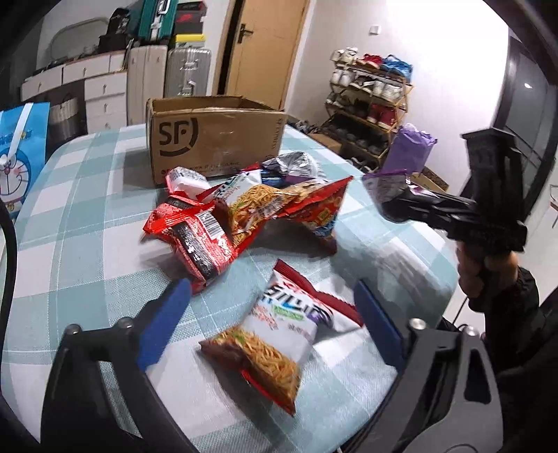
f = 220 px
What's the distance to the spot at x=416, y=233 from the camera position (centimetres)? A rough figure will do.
40 centimetres
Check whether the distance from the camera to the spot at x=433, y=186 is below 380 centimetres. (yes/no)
Yes
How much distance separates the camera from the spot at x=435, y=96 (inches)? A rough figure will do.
57 inches
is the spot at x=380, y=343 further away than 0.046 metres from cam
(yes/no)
Yes
